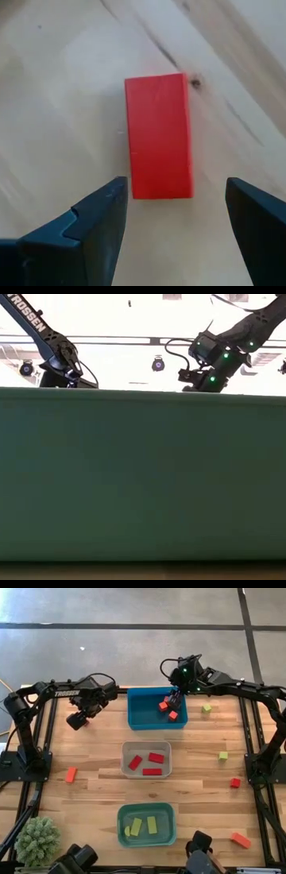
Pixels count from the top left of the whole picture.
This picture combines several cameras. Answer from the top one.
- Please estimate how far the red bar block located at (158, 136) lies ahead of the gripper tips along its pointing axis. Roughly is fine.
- 2 cm.
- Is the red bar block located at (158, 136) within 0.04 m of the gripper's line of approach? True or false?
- True.
